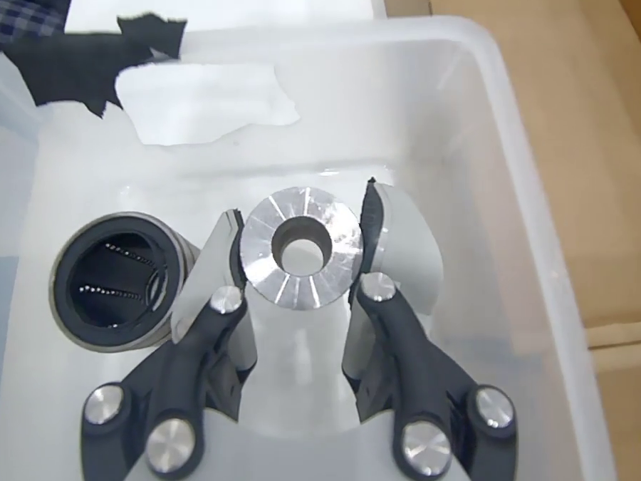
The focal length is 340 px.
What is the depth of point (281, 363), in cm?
17.9
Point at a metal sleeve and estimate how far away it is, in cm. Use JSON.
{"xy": [112, 283], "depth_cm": 13.7}
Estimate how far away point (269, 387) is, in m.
0.175
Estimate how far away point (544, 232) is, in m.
0.100
